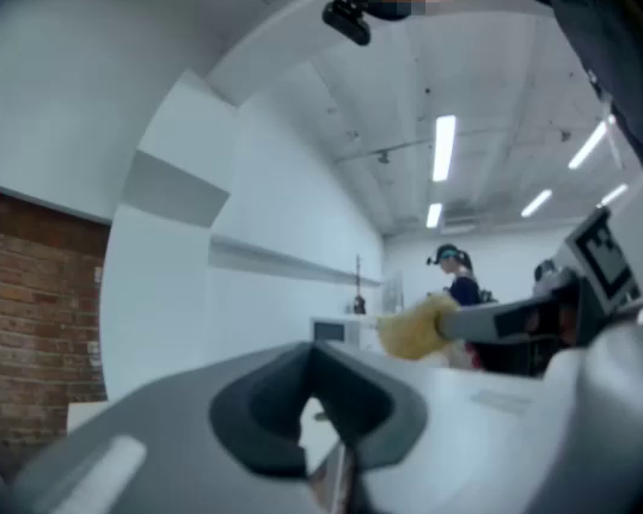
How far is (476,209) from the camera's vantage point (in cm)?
400.0

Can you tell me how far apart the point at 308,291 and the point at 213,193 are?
132.1cm

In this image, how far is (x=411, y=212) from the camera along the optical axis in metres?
4.51

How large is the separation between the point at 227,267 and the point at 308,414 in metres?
0.85

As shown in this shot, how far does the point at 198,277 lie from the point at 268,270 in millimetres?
634

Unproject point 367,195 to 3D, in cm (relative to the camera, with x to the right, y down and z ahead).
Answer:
(92.4, -122.2, 343.8)

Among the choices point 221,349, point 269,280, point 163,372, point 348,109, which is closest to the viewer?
point 163,372

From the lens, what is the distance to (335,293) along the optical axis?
2337 mm

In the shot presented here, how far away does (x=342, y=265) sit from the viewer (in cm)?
225.9

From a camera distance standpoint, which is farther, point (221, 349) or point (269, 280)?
point (269, 280)

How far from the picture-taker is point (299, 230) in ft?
4.76

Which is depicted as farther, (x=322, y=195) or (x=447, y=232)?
(x=447, y=232)

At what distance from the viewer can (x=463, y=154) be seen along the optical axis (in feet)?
8.01

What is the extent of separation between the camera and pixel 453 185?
3336 millimetres

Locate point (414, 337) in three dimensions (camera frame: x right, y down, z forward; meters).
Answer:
(0.087, 0.076, 0.153)

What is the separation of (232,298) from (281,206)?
28.41 inches

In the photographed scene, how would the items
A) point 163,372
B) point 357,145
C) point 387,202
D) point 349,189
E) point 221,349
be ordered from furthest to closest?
point 387,202, point 349,189, point 357,145, point 221,349, point 163,372

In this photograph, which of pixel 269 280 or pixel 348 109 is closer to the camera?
pixel 269 280

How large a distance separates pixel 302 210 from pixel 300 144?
2.391 ft

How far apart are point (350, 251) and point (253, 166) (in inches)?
73.14

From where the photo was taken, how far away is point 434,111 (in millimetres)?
1702

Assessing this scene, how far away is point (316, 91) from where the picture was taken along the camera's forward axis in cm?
140.3

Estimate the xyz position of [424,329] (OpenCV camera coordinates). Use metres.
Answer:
(0.096, 0.067, 0.150)
